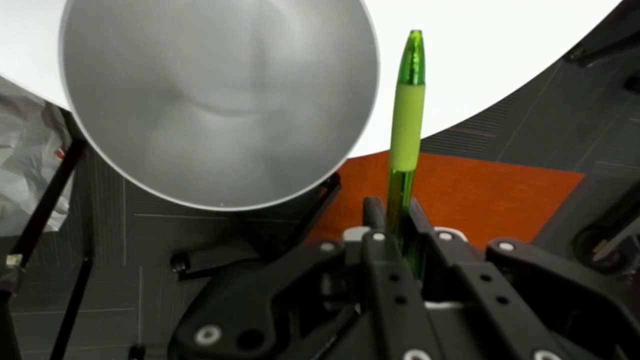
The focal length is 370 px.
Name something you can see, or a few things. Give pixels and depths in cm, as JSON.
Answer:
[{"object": "bowl", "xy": [220, 125], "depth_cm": 26.3}, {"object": "pen", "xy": [407, 127], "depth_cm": 12.5}]

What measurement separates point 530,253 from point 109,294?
158.9 centimetres

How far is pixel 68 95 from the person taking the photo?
0.18 m

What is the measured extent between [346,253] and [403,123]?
0.05 metres

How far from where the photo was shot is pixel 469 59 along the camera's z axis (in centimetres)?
29.2

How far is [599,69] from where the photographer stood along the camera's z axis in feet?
3.83

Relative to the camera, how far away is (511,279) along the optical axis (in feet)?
0.37

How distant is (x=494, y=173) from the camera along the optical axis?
4.417ft

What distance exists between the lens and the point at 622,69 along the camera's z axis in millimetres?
1187

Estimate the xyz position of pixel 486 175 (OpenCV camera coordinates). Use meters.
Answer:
(0.601, -0.023, 1.345)

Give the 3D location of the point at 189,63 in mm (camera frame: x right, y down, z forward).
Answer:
(-86, -76, 237)

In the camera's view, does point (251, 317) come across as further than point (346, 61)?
No

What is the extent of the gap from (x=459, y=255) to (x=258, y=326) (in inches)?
2.57

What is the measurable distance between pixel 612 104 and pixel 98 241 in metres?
1.81

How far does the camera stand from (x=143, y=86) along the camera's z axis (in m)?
0.23

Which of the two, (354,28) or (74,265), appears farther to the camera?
(74,265)

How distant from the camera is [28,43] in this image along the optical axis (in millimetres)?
218
